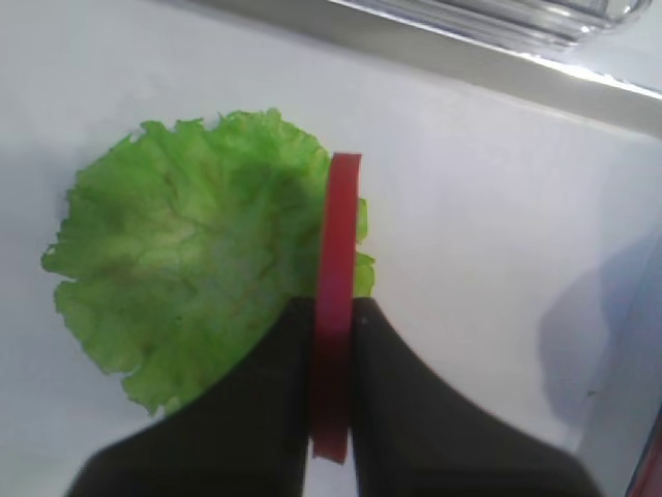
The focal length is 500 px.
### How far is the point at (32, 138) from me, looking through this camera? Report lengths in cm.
Its depth is about 20.3 centimetres.

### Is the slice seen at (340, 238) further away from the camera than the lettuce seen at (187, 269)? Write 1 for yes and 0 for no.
0

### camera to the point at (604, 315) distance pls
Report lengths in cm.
I'd estimate 21.3 centimetres.

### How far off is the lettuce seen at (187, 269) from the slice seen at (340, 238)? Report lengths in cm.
That's roughly 11.0 centimetres.

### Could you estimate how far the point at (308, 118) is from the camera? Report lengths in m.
Approximately 0.202 metres.

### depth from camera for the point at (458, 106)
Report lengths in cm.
It's 20.2 centimetres away.

